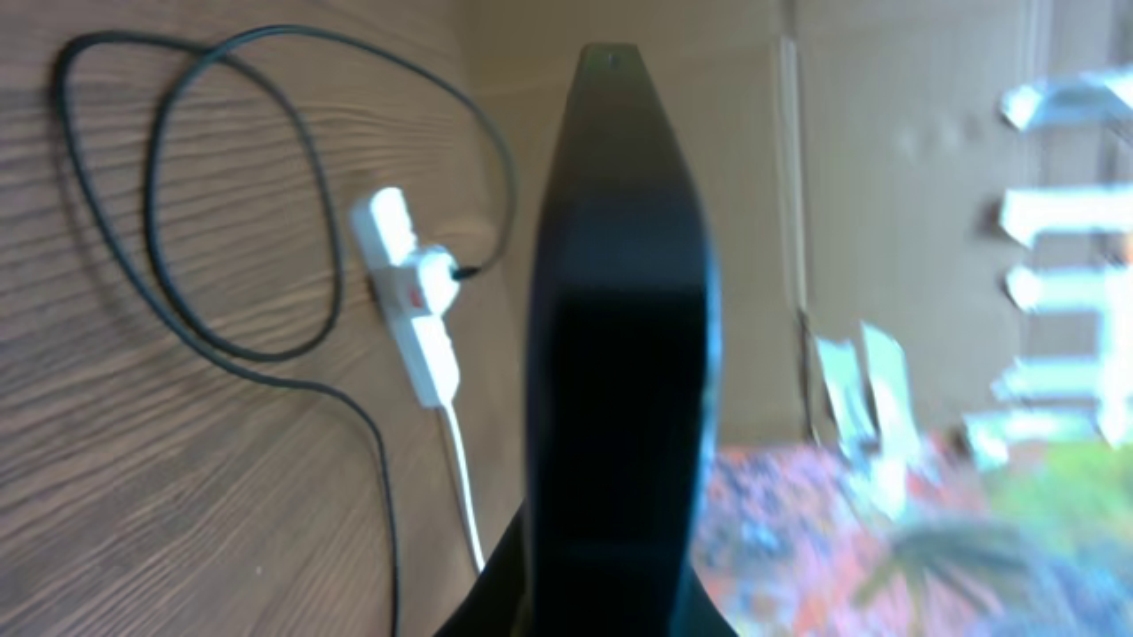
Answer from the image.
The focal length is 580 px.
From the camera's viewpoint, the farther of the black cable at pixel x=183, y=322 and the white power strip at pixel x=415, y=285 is the white power strip.
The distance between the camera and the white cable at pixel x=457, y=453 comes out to 0.606 m.
